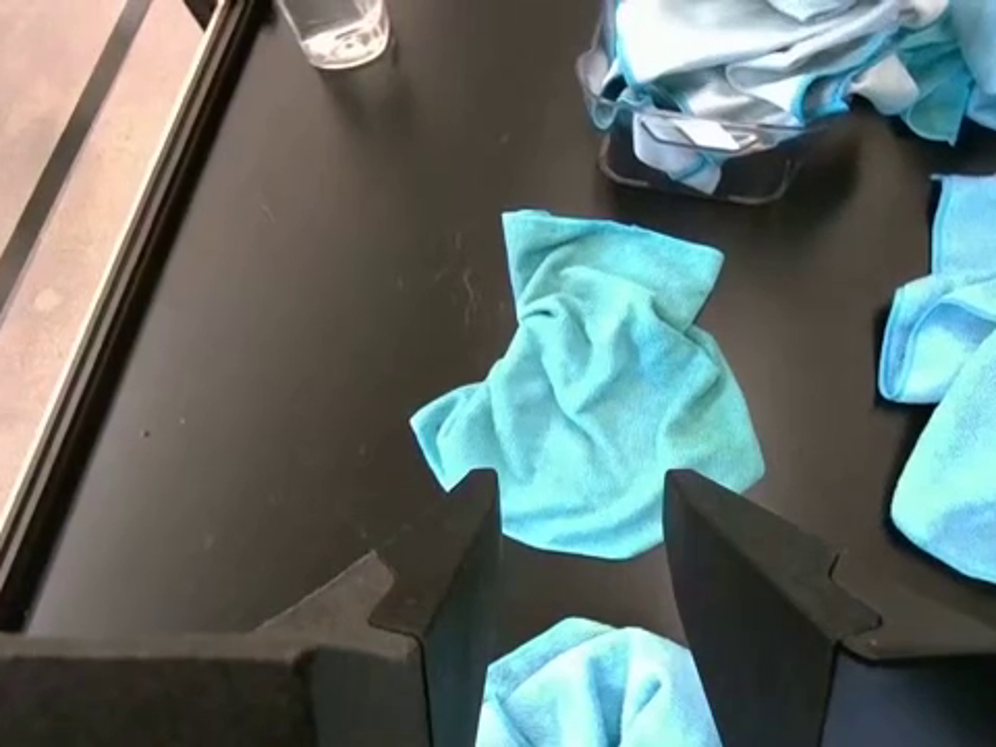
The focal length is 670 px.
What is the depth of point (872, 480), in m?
0.436
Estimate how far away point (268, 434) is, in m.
0.495
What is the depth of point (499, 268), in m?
0.511
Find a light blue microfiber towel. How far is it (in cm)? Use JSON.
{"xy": [606, 405], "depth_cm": 45.6}
